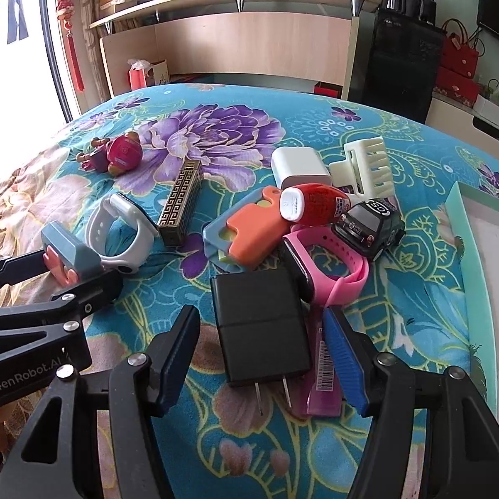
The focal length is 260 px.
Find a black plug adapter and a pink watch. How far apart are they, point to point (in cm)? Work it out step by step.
Black plug adapter: pixel (263, 336), depth: about 10.4 cm
Pink watch: pixel (321, 289), depth: about 11.9 cm
Offset in the image plane: about 3.3 cm
Depth offset = 11.9 - 10.4 = 1.5 cm
Total distance = sqrt(offset in the image plane^2 + depth offset^2) = sqrt(3.3^2 + 1.5^2) = 3.6 cm
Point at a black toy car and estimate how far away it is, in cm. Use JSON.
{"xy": [374, 226], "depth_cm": 13.6}
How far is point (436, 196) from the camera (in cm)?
21.4
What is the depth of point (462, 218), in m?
0.157
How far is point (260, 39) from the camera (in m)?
1.063
